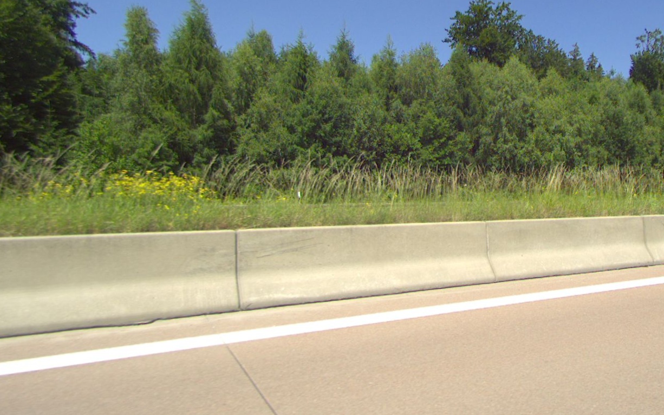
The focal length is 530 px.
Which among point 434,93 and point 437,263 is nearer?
point 437,263

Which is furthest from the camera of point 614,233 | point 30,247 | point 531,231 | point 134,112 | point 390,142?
point 390,142

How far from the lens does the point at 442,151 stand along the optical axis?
4339 cm

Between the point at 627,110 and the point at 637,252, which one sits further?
the point at 627,110

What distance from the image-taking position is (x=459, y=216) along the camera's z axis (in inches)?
300

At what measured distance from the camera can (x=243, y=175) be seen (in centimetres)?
4099

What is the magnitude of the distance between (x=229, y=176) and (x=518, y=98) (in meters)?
25.3

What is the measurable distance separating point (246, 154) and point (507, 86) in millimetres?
23294

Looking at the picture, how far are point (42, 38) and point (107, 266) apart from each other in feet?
120

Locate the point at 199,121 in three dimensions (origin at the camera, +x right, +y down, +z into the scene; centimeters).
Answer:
(-902, -581, 3837)

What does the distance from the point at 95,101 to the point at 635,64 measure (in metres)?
67.9

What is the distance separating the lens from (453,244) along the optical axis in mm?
7269

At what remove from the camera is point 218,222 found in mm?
6306

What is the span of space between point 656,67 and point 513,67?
3186cm

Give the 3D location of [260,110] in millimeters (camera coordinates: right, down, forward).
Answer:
(-5073, -6859, 39718)

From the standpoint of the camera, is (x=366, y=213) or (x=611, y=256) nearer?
(x=366, y=213)

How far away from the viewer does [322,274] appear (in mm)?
6407

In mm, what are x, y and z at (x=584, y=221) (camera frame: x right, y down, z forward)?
(4118, 229, 8270)

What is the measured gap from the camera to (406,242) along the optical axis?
274 inches

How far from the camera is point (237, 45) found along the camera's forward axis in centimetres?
4102

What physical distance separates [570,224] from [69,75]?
136 feet

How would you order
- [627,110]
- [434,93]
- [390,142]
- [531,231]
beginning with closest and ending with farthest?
[531,231] → [390,142] → [434,93] → [627,110]

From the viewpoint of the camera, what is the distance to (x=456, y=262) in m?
7.21
